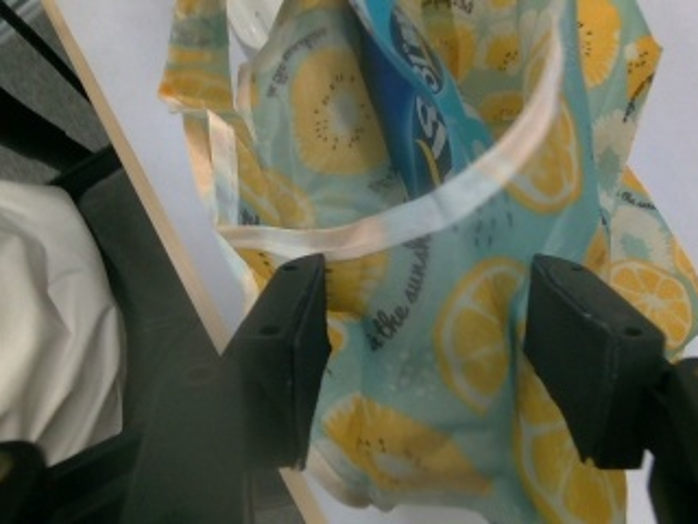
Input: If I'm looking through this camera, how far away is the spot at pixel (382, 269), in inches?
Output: Somewhere near 4.4 in.
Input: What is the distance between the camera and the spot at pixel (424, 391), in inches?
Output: It's 4.6 in away.
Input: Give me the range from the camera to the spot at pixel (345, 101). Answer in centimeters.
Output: 14.4 cm, roughly.
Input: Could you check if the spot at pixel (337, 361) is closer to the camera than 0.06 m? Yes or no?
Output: No
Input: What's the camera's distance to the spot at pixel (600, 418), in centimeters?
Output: 7.1 cm from the camera.
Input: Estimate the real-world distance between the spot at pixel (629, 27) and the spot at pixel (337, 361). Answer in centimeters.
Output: Roughly 16.8 cm in a straight line.
